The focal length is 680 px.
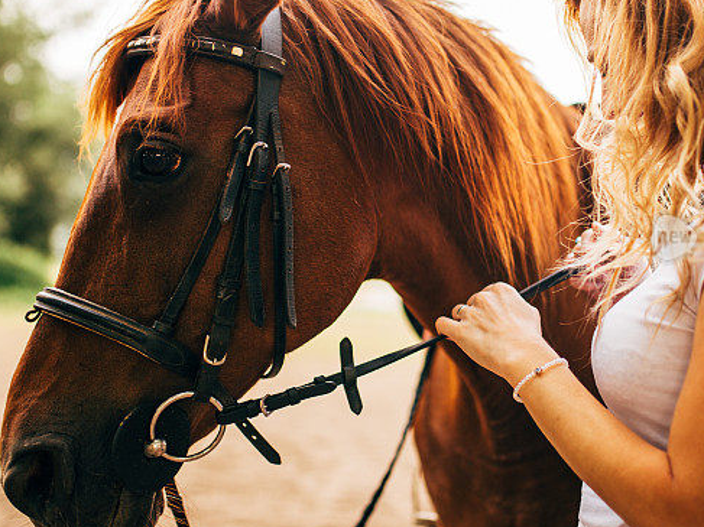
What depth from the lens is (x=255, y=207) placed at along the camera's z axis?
1466 mm

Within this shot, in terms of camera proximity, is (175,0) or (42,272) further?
(42,272)

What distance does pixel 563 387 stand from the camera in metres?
1.13

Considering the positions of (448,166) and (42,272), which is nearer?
(448,166)

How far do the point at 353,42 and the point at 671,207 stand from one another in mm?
851

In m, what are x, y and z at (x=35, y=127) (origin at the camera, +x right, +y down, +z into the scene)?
(-11.50, -4.98, 25.34)

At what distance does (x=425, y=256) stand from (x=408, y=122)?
1.10 feet

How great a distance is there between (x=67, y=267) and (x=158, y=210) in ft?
0.78

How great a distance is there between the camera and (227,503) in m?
6.19

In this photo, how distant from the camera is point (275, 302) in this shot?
1.53 m

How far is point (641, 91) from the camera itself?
3.80 ft

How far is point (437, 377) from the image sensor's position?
2415 millimetres

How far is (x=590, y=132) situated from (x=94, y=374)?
1.24 meters

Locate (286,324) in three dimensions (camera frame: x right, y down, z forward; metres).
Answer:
(-0.14, 0.13, 1.53)

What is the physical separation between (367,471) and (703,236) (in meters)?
6.58

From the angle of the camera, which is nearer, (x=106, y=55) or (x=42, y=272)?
(x=106, y=55)

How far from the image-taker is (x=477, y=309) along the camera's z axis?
1417 mm

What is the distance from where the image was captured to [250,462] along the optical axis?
7505 mm

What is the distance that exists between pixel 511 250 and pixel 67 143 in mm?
26873

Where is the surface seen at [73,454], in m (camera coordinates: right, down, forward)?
(-0.57, 0.39, 1.44)

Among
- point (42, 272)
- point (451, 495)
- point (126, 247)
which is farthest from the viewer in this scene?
point (42, 272)

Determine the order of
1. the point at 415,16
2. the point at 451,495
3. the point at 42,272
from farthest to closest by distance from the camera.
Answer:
the point at 42,272 → the point at 451,495 → the point at 415,16

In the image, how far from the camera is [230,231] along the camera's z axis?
1.48 metres
